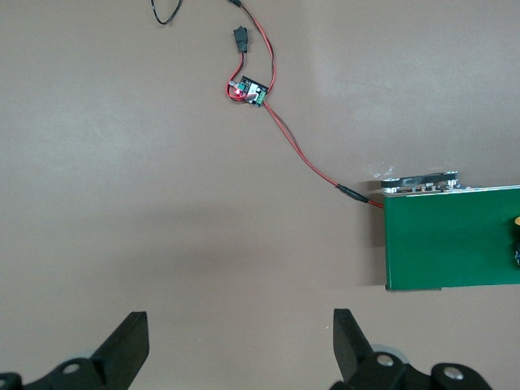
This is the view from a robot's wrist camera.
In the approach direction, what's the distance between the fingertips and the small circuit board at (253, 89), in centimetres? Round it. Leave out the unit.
38
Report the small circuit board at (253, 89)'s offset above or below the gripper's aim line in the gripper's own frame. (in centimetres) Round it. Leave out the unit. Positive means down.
-21
